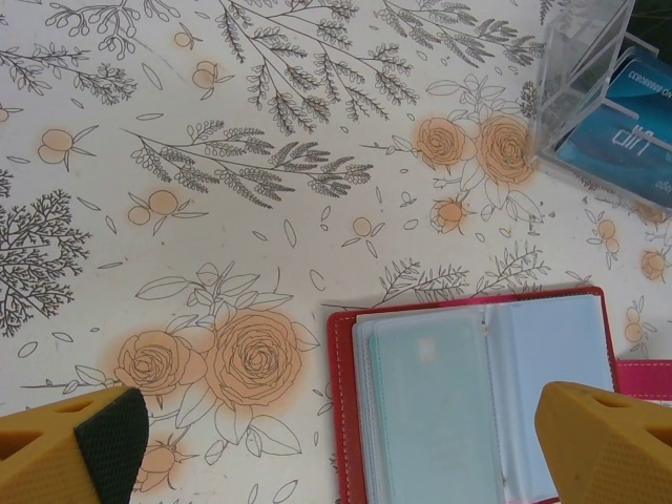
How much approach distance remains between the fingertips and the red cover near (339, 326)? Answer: Still 0.080 meters.
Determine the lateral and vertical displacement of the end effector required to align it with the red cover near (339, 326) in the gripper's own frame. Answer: Shift 0.001 meters right and 0.035 meters down.
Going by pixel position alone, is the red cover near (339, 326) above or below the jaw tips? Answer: In the 2D image, the red cover near (339, 326) is above the jaw tips.
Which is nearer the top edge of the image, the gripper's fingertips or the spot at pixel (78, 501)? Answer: The gripper's fingertips are nearer the top of the image than the spot at pixel (78, 501).
